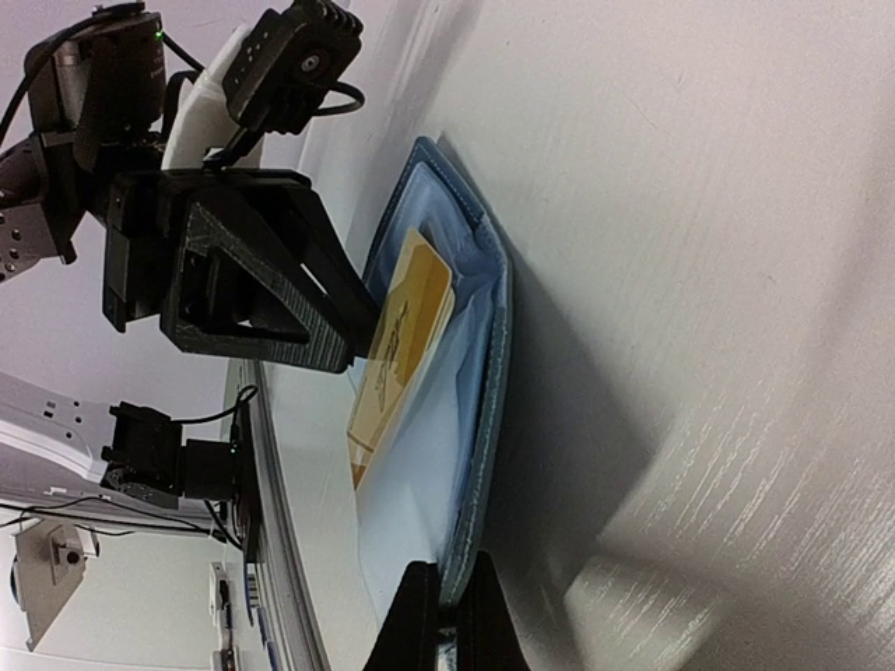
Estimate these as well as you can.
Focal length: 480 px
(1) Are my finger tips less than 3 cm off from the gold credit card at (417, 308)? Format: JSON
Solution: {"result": false}
